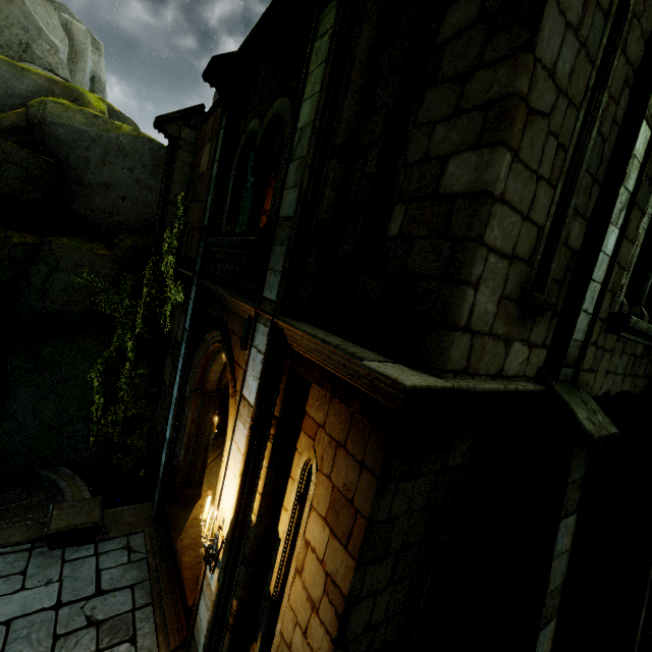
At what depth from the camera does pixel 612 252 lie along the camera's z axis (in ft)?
10.7

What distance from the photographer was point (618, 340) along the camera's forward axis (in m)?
3.94

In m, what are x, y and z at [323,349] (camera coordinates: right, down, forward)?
(-0.02, 0.22, 3.01)

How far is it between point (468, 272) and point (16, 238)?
42.8 ft

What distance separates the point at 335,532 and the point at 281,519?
108 centimetres

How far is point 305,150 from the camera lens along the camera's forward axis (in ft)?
11.8

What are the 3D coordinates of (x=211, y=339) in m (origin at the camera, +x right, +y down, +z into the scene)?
(-2.16, 0.26, 6.13)

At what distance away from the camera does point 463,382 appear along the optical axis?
7.84ft

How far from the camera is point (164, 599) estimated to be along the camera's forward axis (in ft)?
18.7

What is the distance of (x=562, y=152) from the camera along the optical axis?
2.54 m

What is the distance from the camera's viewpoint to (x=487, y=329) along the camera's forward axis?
252 centimetres

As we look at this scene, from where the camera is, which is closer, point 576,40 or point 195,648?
point 576,40

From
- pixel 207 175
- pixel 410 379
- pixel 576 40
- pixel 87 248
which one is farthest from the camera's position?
pixel 87 248

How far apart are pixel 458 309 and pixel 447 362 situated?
1.27 ft

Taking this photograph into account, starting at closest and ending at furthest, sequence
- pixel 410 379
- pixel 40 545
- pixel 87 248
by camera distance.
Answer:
pixel 410 379
pixel 40 545
pixel 87 248

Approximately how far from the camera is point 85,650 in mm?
4859

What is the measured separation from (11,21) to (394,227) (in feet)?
76.4

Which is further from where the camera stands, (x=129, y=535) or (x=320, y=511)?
(x=129, y=535)

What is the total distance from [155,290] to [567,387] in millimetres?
10298

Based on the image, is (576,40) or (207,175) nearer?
(576,40)

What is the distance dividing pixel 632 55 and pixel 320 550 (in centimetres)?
529

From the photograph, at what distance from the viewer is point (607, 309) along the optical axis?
349 centimetres

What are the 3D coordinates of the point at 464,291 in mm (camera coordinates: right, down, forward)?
(958, -237, 2262)
